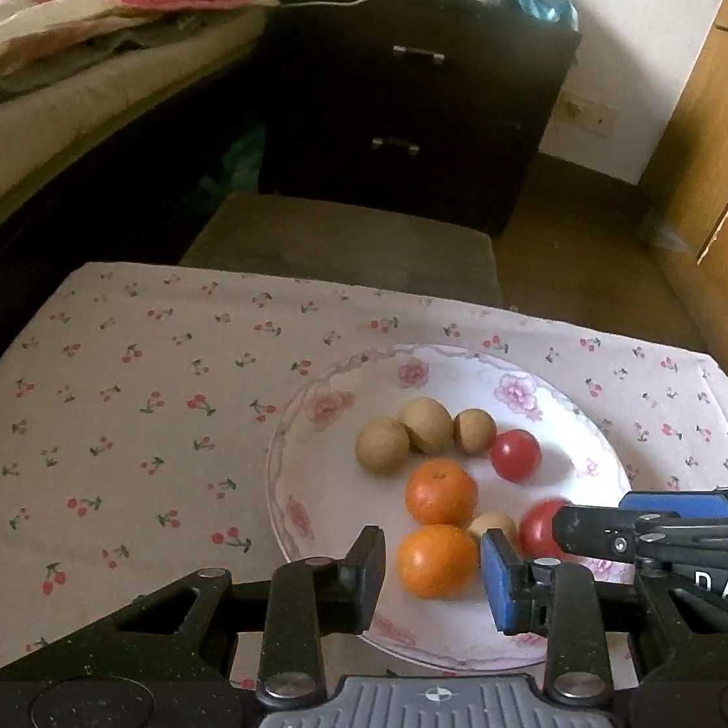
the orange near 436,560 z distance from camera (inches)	8
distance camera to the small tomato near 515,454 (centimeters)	25
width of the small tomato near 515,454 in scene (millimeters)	27
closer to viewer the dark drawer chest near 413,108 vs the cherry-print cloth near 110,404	cherry-print cloth
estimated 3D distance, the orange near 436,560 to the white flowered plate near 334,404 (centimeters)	10
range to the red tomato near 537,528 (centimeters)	22
